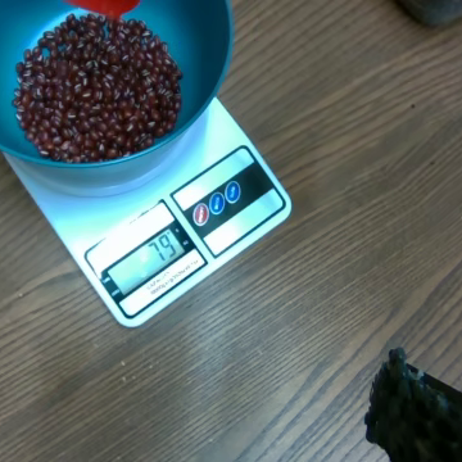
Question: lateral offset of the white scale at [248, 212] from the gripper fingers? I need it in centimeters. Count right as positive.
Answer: 4.8

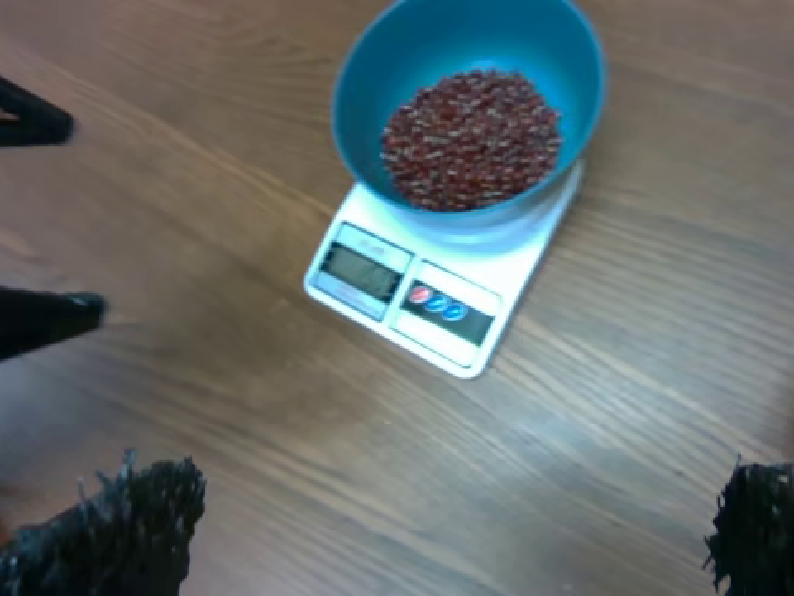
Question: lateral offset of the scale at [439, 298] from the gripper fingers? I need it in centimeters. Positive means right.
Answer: -2.1

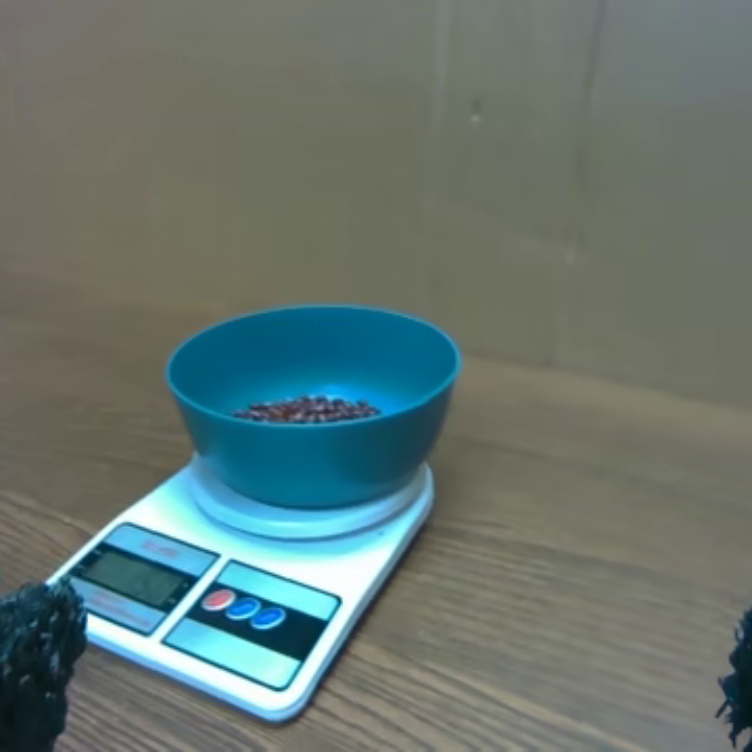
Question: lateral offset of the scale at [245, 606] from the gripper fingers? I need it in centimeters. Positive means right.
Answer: -8.4

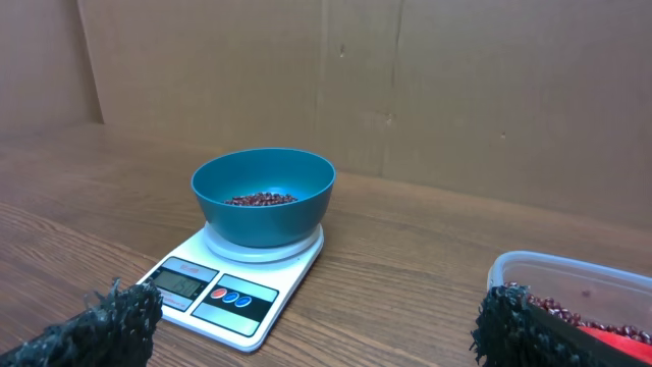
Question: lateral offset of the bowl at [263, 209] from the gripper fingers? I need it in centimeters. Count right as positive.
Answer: -6.0

